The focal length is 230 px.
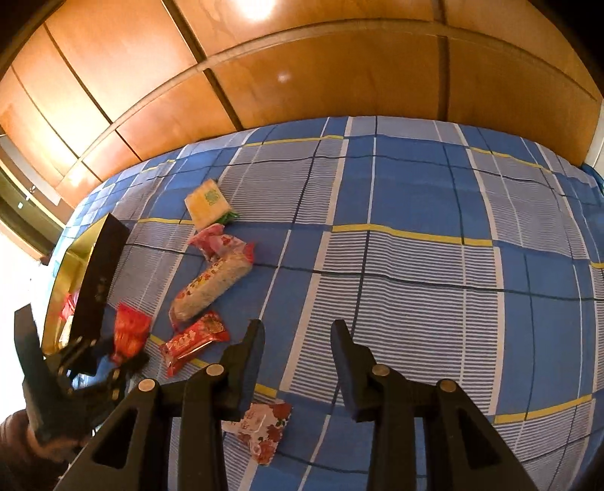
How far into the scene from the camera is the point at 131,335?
201mm

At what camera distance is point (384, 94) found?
0.904 feet

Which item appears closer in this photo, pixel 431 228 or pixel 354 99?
pixel 431 228

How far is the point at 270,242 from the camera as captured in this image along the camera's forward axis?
233 mm

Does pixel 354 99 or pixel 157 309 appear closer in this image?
pixel 157 309

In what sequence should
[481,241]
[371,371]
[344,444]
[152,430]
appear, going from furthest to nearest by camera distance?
[481,241] > [344,444] > [371,371] > [152,430]

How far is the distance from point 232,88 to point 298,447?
1.667 feet

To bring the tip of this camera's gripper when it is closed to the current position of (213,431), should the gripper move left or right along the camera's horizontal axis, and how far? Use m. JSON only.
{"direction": "left", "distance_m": 0.023}

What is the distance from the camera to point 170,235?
287mm

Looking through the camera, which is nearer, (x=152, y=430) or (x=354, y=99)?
(x=152, y=430)

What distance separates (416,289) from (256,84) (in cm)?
39.8

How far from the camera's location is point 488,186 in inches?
7.35

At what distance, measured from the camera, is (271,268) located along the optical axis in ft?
0.714

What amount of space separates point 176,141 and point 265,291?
49.2 centimetres

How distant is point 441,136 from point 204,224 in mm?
336

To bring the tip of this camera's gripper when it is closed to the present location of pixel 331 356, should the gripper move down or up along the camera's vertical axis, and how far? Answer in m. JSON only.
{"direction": "down", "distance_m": 0.034}

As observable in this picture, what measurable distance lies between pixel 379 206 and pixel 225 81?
1.174 feet

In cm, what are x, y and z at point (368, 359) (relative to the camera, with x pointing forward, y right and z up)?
(7.8, 2.6, -3.6)

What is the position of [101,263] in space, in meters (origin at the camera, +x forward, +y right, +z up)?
(0.269, -0.309, 0.001)

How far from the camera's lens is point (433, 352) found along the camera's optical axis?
14.2 cm

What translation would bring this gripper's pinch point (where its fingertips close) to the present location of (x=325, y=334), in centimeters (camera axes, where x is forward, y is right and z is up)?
(4.5, 2.1, -1.9)

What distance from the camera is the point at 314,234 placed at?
0.222 m

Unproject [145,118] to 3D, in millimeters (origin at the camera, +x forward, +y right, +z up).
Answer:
(390, -370, 354)

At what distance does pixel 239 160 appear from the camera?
1.061ft

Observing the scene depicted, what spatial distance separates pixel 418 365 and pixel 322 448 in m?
0.093

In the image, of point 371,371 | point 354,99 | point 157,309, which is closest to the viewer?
point 371,371

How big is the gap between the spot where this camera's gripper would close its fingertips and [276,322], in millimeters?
65
